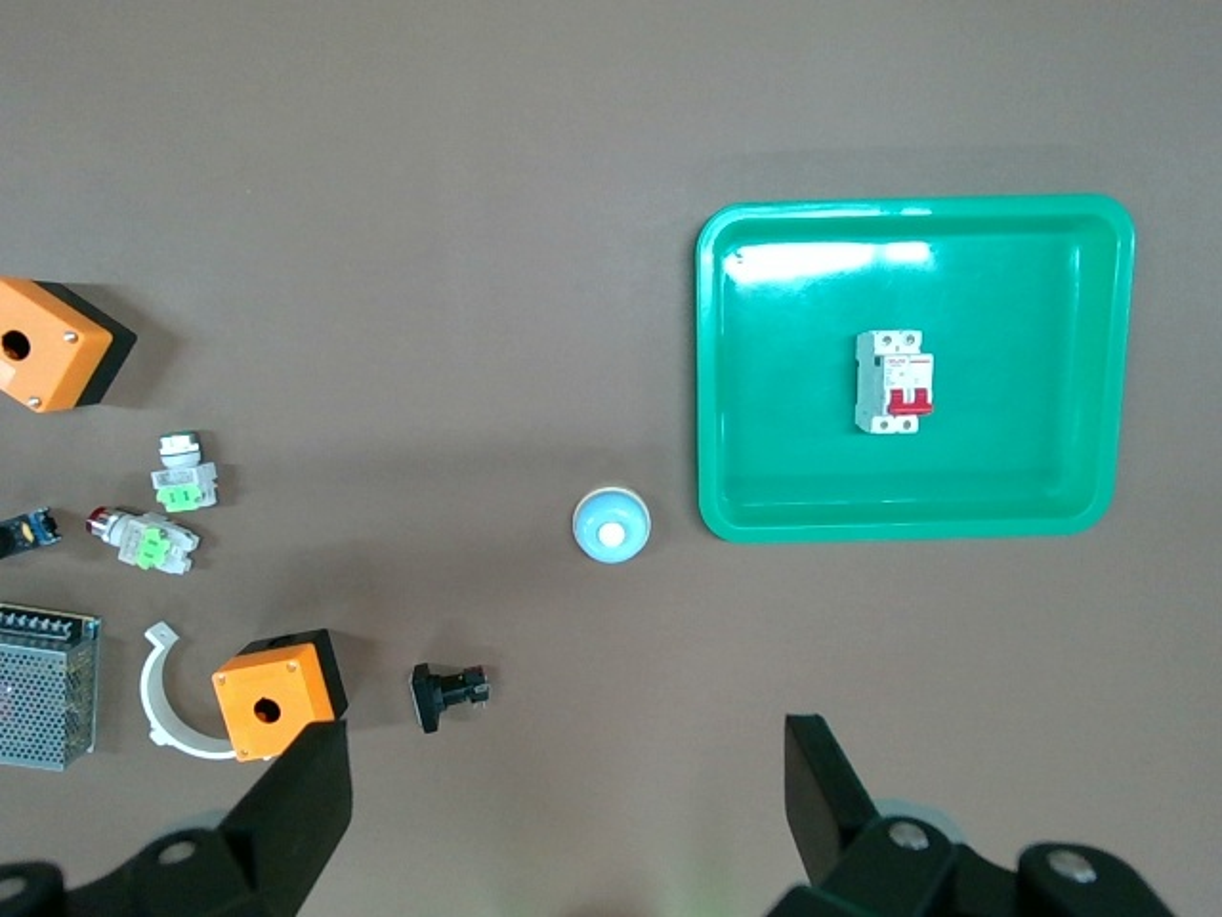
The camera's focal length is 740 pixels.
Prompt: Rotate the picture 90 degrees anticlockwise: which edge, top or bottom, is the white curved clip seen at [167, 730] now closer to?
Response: Bottom

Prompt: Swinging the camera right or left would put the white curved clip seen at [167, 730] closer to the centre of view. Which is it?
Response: Left

